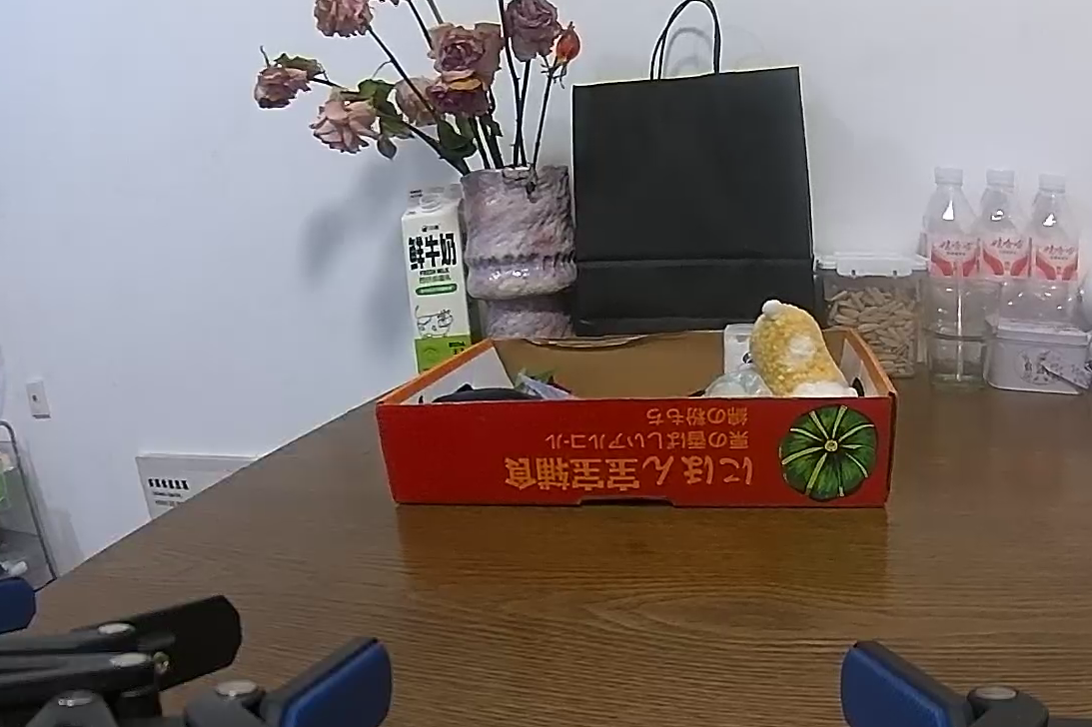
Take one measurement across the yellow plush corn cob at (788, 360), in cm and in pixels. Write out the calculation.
Real size ≈ 5.3 cm
Edge pixels: (759, 377), (824, 341)
Size in pixels = √((824 - 759)² + (377 - 341)²) = 74 px
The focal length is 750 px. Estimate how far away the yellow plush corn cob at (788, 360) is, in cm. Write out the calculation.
Distance = focal length · real size / size in pixels = 750 · 5.3 / 74 = 53.7 cm
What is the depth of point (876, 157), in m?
0.77
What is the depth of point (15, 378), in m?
1.34
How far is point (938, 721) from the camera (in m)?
0.10
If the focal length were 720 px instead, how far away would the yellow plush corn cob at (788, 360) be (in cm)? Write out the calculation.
Distance = focal length · real size / size in pixels = 720 · 5.3 / 74 = 51.6 cm
